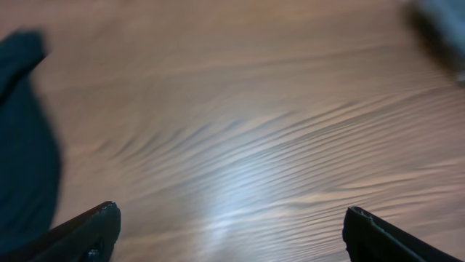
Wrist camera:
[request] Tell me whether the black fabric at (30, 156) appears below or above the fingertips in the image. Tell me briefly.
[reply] In the image, the black fabric at (30, 156) is above the fingertips.
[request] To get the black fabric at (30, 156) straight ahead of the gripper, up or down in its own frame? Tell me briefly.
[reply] Move down.
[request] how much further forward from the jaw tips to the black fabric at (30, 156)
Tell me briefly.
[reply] 165 millimeters along the approach axis.
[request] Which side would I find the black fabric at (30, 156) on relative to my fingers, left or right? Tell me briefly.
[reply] The black fabric at (30, 156)? left.
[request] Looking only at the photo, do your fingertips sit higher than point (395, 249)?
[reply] Yes.
